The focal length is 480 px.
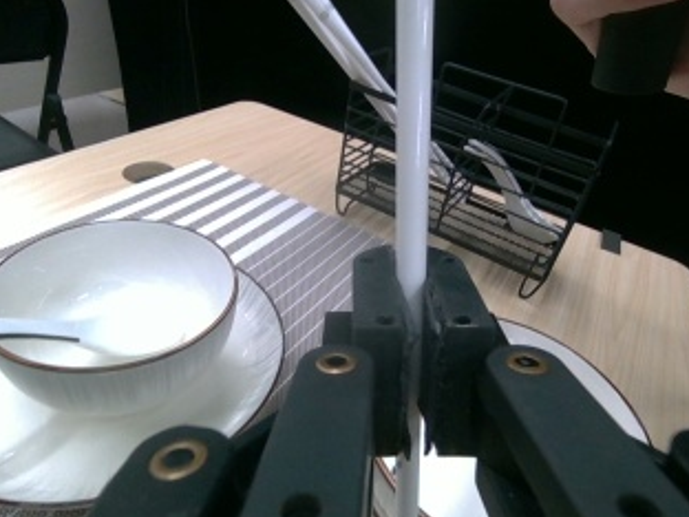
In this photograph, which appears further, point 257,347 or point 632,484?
point 257,347

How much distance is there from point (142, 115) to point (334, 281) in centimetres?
132.6

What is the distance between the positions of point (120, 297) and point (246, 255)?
128 mm

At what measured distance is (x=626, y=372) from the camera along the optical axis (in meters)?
0.352

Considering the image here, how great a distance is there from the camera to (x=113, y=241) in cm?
27.9

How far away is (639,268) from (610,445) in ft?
1.645

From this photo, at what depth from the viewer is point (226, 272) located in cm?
26.6

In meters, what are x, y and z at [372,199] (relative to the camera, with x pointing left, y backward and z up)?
(-0.027, -0.459, 0.056)

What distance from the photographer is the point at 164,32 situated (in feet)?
4.493

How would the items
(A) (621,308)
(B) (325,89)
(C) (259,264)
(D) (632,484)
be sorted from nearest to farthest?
(D) (632,484) → (C) (259,264) → (A) (621,308) → (B) (325,89)

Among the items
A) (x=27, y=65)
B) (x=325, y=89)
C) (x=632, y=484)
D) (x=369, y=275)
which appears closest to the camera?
(x=632, y=484)

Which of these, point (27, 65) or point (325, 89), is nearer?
point (325, 89)

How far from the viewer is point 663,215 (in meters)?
1.001

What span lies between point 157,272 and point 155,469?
0.247 meters

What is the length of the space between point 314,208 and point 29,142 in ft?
2.587

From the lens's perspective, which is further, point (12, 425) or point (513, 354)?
point (12, 425)

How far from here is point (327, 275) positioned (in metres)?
0.390

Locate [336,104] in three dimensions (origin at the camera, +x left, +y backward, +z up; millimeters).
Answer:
(21, -1352, 434)

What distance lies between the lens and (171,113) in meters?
1.531

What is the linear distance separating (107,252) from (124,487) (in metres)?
0.254

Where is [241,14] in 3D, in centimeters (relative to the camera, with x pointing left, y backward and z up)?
(29.1, -135.8, 69.2)

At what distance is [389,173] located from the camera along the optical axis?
0.512m

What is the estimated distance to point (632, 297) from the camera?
434 mm
